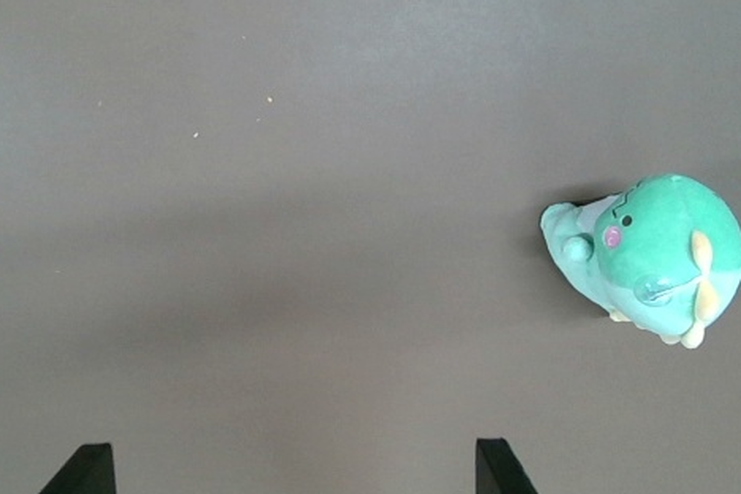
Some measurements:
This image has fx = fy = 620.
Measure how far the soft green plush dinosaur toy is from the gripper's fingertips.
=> 37.0 cm.
